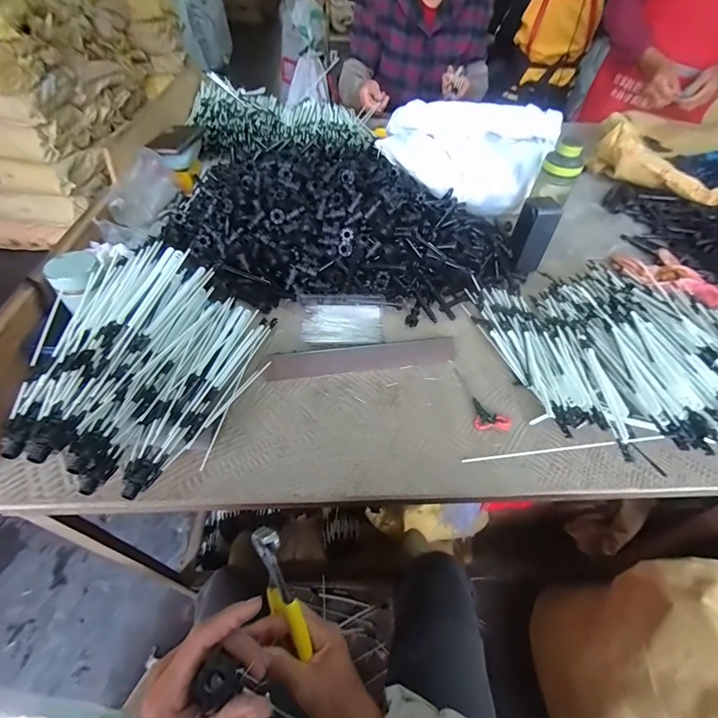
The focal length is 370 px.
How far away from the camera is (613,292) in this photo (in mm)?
605

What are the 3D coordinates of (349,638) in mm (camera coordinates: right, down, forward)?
(-24, 727, 976)

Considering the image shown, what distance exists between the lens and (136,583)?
109.4 cm

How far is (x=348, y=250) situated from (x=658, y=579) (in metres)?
0.769

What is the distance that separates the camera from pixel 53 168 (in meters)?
1.964

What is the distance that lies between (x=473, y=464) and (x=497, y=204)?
58.8 centimetres

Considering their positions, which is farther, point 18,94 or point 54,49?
point 54,49

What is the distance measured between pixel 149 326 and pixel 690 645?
874 mm

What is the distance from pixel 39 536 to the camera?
45.65 inches

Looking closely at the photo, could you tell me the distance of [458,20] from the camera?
51.04 inches

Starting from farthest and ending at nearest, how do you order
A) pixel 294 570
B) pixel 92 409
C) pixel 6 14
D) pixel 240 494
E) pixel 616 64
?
pixel 6 14 > pixel 616 64 > pixel 294 570 > pixel 240 494 > pixel 92 409

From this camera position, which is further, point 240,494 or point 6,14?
point 6,14

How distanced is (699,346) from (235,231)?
74.0cm

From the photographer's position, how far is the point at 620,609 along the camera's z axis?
2.209 ft

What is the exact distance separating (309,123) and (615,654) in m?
1.434

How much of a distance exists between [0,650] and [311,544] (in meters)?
0.845

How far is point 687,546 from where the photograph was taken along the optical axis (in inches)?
29.26

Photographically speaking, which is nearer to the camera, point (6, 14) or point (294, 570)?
point (294, 570)

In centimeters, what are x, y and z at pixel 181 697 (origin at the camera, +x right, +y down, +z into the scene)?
(-11.3, 21.5, 23.9)

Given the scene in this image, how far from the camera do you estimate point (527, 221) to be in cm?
67.2

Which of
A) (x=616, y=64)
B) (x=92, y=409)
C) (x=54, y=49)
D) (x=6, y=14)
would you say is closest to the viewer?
(x=92, y=409)

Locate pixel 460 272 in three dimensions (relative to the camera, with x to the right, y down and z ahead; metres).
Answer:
(0.184, -0.156, 0.681)

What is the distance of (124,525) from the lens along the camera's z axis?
3.837 feet
